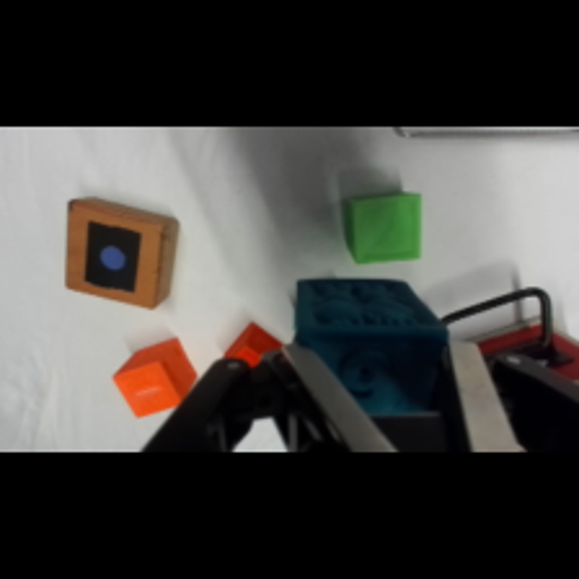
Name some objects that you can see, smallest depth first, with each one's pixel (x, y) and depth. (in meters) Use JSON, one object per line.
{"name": "green block", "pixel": [378, 228], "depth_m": 0.266}
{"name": "wooden block", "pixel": [115, 252], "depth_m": 0.290}
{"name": "orange block", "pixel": [158, 378], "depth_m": 0.317}
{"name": "orange block", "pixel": [254, 342], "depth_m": 0.320}

